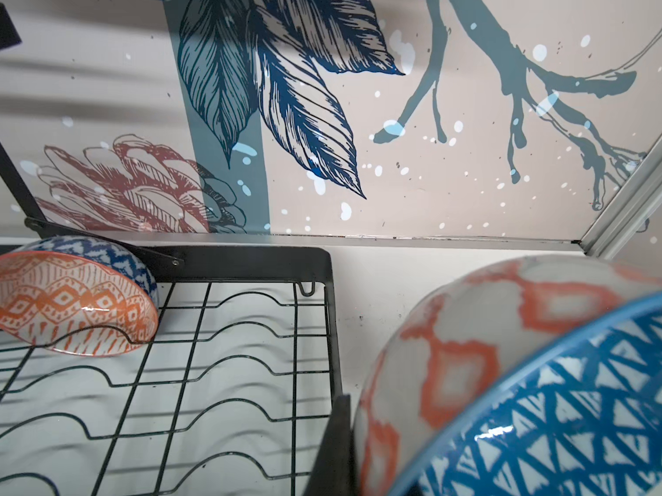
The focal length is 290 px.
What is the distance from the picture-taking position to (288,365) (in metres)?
0.282

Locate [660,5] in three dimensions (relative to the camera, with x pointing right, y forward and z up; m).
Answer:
(0.365, 0.285, 0.251)

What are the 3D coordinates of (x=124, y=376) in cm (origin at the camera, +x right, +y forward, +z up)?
(-17.0, 26.9, -10.0)

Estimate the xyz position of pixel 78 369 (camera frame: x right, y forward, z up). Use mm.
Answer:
(-208, 272, -94)

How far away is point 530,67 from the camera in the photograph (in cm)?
33.0

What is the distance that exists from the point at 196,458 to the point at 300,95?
342mm

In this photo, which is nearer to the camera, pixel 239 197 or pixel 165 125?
pixel 165 125

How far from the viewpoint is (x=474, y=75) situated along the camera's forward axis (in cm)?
33.8

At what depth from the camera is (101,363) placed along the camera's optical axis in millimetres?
275

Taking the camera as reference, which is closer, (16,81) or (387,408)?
(387,408)

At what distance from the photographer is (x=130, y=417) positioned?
0.813 feet

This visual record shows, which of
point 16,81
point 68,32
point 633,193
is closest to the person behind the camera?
point 68,32

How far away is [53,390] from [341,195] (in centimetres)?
34.3

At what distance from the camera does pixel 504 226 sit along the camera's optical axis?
483 millimetres

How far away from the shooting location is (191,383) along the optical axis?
0.268 m

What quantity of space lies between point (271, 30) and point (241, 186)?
18.4cm

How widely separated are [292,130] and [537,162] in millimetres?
358

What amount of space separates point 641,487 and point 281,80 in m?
0.394

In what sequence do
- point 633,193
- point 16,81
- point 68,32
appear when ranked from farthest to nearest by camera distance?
point 633,193, point 16,81, point 68,32

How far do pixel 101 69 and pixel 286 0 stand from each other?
0.681 ft

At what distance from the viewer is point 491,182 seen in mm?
430

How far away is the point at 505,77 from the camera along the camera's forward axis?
0.338 m
